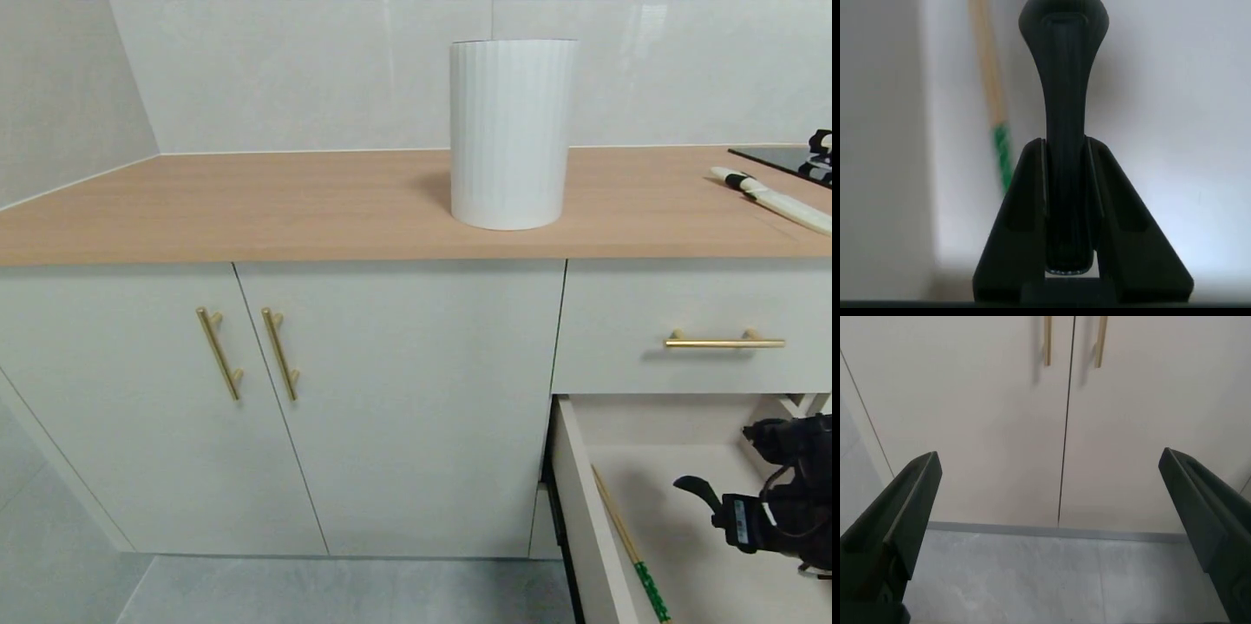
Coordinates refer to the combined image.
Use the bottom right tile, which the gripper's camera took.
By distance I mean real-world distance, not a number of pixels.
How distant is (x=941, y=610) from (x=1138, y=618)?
0.506m

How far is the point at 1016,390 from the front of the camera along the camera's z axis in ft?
1.845

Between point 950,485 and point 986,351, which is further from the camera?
point 950,485

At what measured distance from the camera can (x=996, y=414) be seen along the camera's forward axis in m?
0.599

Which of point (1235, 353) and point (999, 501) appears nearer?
point (1235, 353)

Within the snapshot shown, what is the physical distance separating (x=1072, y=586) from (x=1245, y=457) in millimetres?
523

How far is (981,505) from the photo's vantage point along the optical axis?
786mm

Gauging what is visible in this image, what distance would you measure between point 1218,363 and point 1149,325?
14.2 cm

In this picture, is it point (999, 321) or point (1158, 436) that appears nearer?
point (999, 321)

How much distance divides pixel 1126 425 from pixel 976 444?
0.316 meters

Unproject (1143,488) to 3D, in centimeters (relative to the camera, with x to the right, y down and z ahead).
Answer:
(23.3, 4.4, 73.1)

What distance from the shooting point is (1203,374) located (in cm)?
53.4

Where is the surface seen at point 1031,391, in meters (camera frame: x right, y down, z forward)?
(-0.029, -0.149, 0.564)

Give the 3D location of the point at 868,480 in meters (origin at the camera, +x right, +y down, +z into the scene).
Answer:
(-0.412, 0.024, 0.671)

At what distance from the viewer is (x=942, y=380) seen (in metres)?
0.550

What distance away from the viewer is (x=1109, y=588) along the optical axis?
2.713ft

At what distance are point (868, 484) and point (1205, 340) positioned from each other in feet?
2.402

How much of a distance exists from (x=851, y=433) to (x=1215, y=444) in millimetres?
755

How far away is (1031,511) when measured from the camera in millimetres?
802

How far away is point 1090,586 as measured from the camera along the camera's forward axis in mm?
828

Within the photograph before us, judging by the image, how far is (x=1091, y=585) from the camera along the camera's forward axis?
0.831 meters
